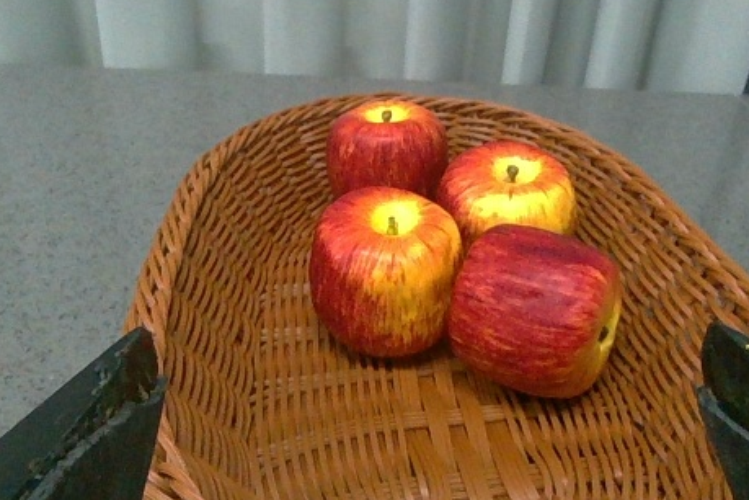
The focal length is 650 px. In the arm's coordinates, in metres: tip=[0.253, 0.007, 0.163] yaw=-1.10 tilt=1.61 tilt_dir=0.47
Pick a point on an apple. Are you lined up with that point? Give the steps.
Apple: at (534, 306)
Spot straight below the gripper: below the picture
Error right in the picture ≈ 0.060 m
Error up in the picture ≈ 0.115 m
Picture right, in the arm's axes = (cos(yaw), sin(yaw)) = (cos(-1.10), sin(-1.10)) = (0.454, -0.891)
Picture up, in the arm's axes = (-sin(yaw), cos(yaw)) = (0.891, 0.454)
Move = error right × picture right + error up × picture up = 0.060 × (0.454, -0.891) + 0.115 × (0.891, 0.454) = (0.130, -0.001) m
New position = tip + move = (0.253, 0.007) + (0.130, -0.001) = (0.383, 0.006) m
Length of the move = √(0.130² + (-0.001)²) = 0.130 m
Lined up (within 0.02 m)? 0.130 ≥ 0.02, so no
